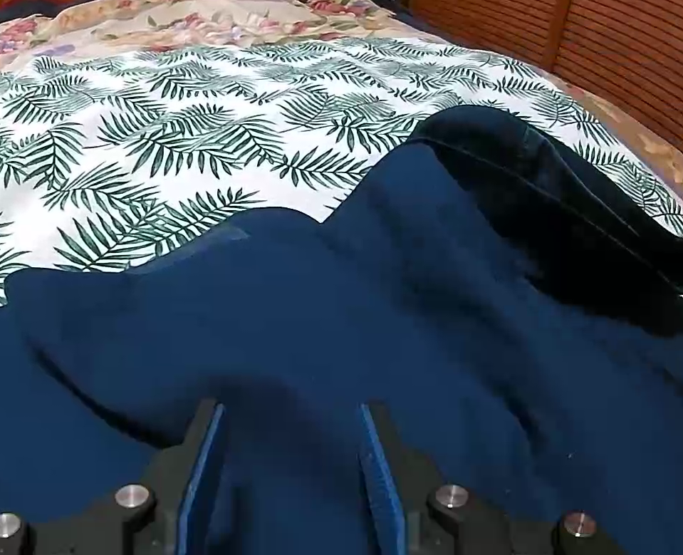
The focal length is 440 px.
Can you see a large navy blue garment? (yes/no)
yes
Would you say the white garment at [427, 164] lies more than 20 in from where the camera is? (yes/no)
The camera can't see the white garment from here.
